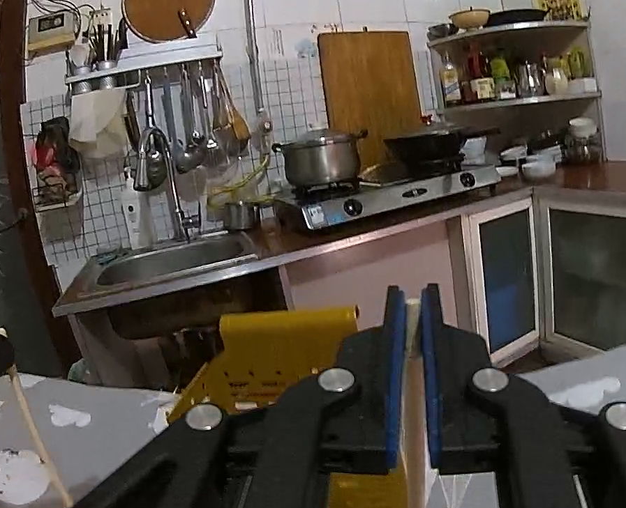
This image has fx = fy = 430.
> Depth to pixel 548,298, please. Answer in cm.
The camera is 142.1 centimetres from pixel 548,298.
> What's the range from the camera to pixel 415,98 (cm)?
Approximately 175.3 centimetres.
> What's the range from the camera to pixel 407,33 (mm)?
About 1701 millimetres.
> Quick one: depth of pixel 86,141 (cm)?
Estimated at 124.6 centimetres.
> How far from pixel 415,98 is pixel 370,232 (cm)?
roughly 90.1 centimetres
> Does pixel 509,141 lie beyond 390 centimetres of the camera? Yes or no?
No
